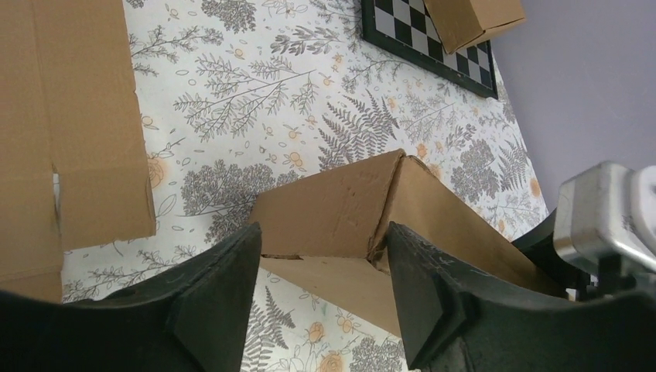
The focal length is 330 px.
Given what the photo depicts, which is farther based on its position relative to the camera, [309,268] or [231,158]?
[231,158]

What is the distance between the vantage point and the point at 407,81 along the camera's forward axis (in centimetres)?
48.5

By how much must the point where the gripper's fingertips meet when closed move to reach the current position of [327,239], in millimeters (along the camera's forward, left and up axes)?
(28, -1, -8)

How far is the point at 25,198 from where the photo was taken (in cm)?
21.6

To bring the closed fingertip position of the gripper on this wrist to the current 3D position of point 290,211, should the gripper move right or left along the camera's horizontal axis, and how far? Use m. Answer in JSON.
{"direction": "left", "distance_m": 0.025}

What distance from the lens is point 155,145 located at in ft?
0.89

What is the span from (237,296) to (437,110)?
478mm

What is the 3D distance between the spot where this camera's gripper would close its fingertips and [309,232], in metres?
0.05

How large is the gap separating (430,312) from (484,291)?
0.068 feet

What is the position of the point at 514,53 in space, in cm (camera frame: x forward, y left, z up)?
(67.0, -37.5, 27.7)

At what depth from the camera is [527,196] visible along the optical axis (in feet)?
2.12

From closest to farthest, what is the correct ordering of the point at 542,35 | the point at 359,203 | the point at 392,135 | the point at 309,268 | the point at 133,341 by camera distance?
the point at 133,341, the point at 359,203, the point at 309,268, the point at 392,135, the point at 542,35

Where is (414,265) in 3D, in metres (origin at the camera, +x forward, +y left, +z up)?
(0.106, -0.027, -0.024)

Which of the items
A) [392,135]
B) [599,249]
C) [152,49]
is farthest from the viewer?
[392,135]

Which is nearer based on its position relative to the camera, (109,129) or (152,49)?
(109,129)

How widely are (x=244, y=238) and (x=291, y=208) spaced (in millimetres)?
110

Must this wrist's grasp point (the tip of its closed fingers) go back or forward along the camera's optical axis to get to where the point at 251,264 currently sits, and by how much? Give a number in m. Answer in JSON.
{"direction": "back", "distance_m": 0.018}

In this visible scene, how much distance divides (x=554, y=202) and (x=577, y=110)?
0.19 m

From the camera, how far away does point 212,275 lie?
88mm

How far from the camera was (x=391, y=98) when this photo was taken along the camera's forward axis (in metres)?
0.46

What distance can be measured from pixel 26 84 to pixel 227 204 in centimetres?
16.1

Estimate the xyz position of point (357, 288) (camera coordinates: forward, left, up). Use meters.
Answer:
(0.211, -0.017, -0.063)

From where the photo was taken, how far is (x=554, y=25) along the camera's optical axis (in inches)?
23.92

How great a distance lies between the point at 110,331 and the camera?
4.9cm

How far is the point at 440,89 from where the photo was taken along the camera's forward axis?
53.3 cm

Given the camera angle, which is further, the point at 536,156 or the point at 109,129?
the point at 536,156

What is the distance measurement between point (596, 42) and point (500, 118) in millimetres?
190
